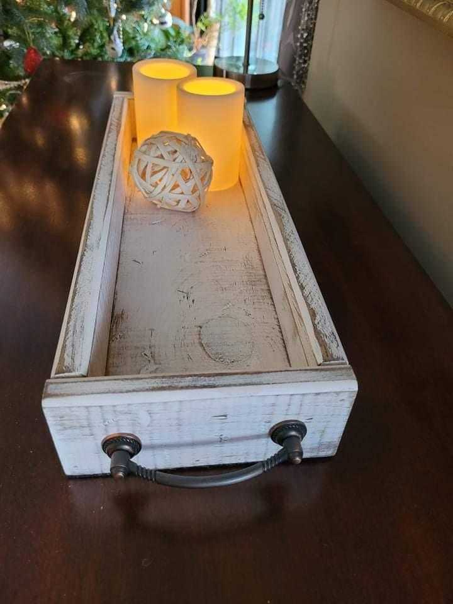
### What is the depth value of the woven rattan ball located at (172,171)?
725mm

### From the camera's viewpoint, is the flameless candle located at (214,123) closer in than the wooden trim located at (194,385)? (Y/N)
N

### What is the distance between the camera and the point at (446,93)?
763mm

### Say the depth of the tray side panel located at (194,418).
505mm

### Depth reading at the point at (301,282)?
588mm

